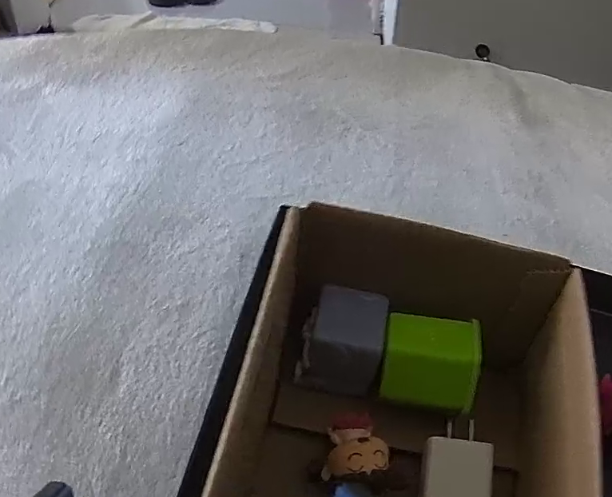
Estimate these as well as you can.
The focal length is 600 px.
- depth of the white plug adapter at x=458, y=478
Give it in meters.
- 0.267 meters
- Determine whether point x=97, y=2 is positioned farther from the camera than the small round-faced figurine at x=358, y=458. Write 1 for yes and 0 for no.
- 1
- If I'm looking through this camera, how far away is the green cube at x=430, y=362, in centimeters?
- 28.4 centimeters
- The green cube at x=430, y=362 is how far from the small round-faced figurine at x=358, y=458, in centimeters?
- 5.8 centimeters
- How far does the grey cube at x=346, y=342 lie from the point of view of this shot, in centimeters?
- 29.1 centimeters
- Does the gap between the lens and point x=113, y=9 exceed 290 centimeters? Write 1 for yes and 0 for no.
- 0
